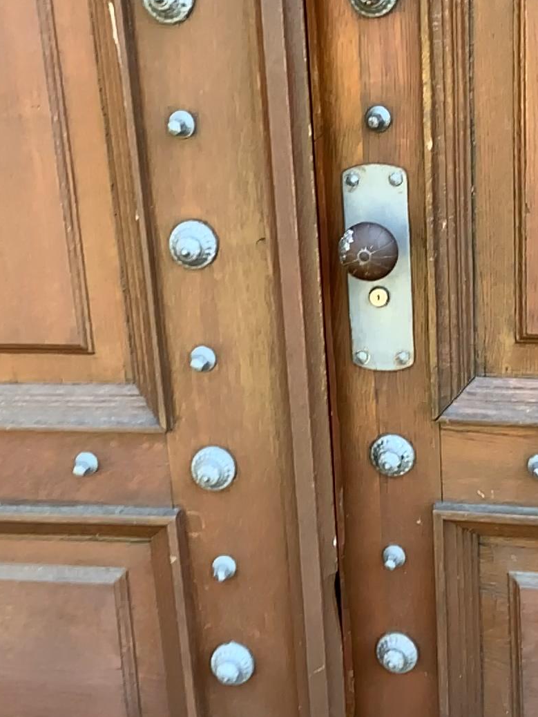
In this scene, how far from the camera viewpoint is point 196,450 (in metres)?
1.49

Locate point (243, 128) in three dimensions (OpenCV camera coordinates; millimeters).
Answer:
(-31, -276, 1316)

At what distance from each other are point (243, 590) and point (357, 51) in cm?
74

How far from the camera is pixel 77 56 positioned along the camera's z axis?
1347 millimetres

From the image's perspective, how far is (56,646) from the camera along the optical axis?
166cm

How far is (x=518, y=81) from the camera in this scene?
1.29 metres

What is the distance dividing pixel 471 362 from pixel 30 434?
60cm

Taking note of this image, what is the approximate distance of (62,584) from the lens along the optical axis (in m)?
1.63

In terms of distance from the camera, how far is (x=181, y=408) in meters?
1.48

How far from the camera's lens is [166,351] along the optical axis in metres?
1.46

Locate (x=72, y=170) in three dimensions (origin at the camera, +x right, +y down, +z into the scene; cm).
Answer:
(-25, -24, 140)

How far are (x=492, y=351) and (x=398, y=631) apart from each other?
436mm

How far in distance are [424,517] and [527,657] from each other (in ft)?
0.81

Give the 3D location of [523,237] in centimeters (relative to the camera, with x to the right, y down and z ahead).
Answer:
(32, -15, 135)

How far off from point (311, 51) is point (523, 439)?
0.56 meters

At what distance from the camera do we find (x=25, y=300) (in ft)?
4.87

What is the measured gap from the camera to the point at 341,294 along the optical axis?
1436 mm
